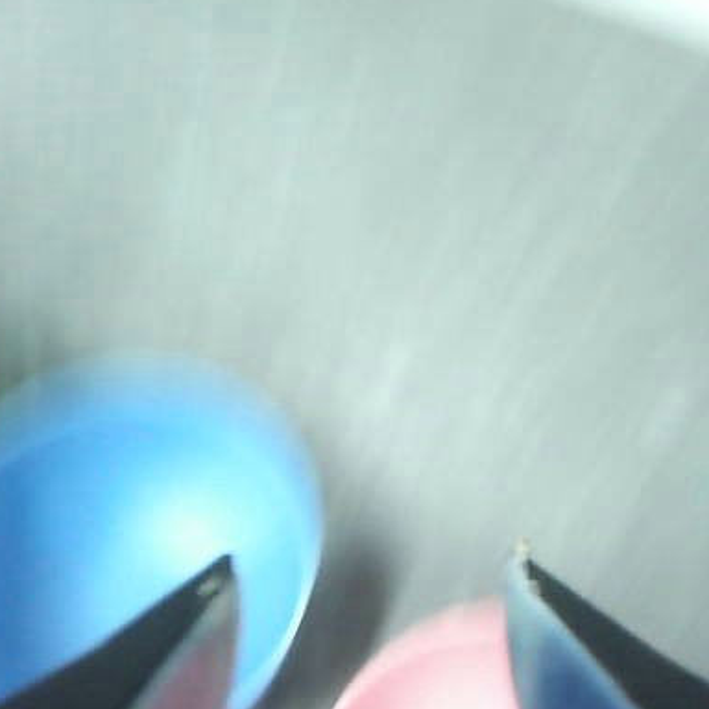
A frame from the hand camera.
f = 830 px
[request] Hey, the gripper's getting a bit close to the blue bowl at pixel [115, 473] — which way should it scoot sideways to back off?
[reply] right
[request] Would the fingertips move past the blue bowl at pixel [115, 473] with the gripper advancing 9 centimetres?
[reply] nope
